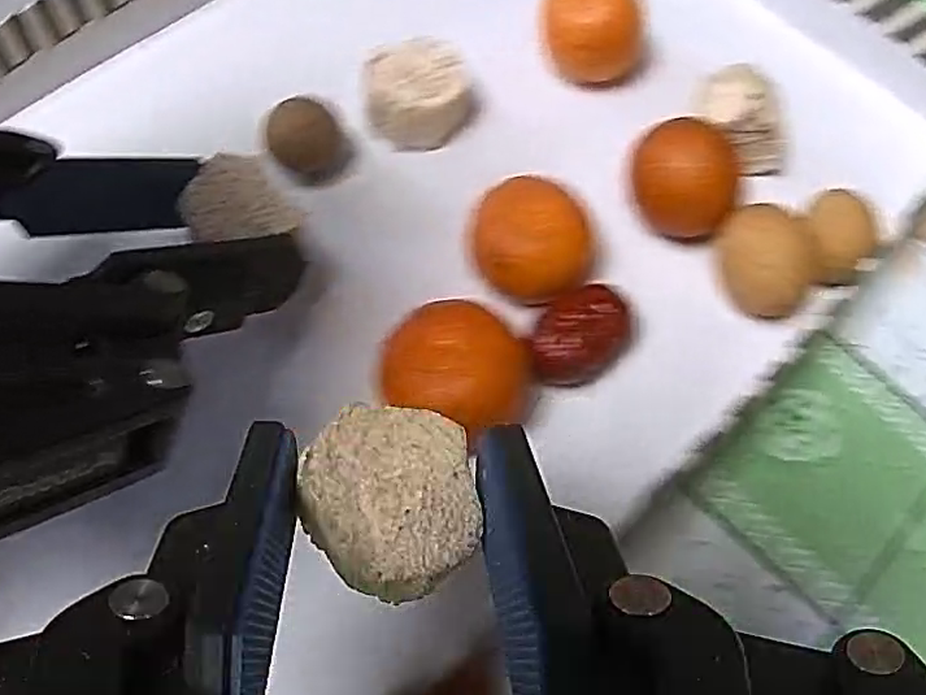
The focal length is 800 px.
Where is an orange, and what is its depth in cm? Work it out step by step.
Location: (529, 234)
Endpoints: (501, 183), (559, 294)
Size in the image = √((559 − 501)² + (294 − 183)²) = 125 px
True size ≈ 2.9 cm
Distance from the camera = focal length × true size / size in the image = 800 × 2.9 / 125 = 18.6 cm
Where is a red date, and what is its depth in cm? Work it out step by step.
Location: (579, 334)
Endpoints: (560, 296), (599, 373)
Size in the image = √((599 − 560)² + (373 − 296)²) = 86 px
True size ≈ 2.0 cm
Distance from the camera = focal length × true size / size in the image = 800 × 2.0 / 86 = 18.6 cm
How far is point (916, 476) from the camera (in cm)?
15.5
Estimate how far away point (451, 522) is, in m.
0.107
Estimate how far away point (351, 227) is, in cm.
21.4
